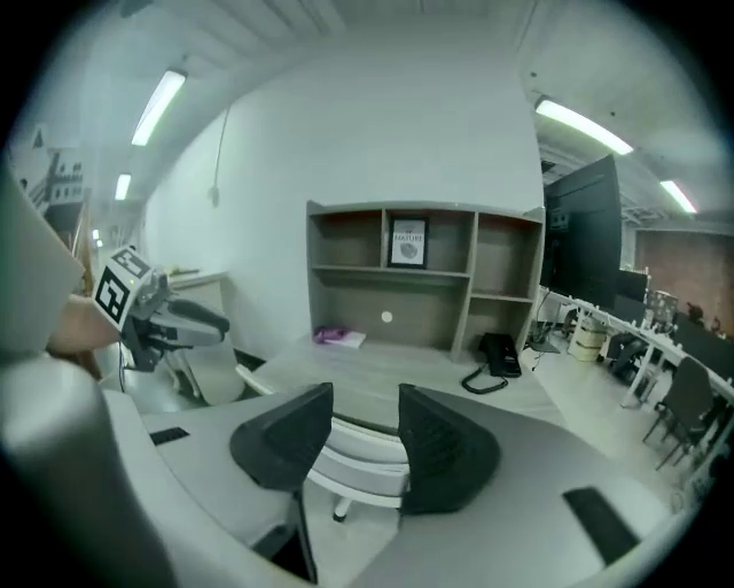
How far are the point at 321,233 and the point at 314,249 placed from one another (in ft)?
0.292

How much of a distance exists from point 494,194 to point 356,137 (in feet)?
2.092

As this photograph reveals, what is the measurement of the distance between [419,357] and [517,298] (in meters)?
0.428

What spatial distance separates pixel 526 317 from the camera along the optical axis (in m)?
0.499

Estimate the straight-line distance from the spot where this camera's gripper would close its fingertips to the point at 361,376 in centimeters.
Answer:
48.6

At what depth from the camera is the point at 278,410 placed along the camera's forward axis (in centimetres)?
6.5

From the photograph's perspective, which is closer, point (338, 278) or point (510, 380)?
point (510, 380)

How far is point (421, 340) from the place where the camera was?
0.740 m

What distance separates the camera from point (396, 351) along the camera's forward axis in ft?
2.270

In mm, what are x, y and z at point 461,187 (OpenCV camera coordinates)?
(363, -428, 557)

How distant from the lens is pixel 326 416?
0.098 m

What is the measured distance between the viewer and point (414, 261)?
646mm

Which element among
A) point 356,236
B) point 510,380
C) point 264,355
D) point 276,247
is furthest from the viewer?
point 264,355

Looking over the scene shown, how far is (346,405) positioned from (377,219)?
2.206ft

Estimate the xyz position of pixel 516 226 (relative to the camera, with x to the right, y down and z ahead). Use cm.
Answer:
(56.4, -26.9, 50.8)

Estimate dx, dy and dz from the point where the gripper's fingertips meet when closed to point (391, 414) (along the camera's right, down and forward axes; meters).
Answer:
(0.067, 0.250, 0.290)

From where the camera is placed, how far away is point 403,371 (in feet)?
1.872

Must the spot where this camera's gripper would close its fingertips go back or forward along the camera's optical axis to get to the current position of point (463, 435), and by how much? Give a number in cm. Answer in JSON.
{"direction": "back", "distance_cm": 5.5}

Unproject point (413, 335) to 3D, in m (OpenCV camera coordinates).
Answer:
(0.201, 0.172, 0.747)

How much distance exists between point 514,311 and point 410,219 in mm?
569

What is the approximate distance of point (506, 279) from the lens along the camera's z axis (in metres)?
0.585

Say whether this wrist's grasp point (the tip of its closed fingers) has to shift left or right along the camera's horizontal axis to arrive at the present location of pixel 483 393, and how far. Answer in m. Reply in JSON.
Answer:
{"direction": "right", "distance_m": 0.359}

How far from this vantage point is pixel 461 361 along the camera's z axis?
0.609 m

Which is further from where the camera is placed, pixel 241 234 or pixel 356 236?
pixel 241 234

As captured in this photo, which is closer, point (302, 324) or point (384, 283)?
point (384, 283)

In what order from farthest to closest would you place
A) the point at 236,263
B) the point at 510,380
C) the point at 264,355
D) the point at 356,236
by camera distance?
the point at 264,355
the point at 236,263
the point at 356,236
the point at 510,380

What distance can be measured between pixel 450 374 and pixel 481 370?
12.1 cm
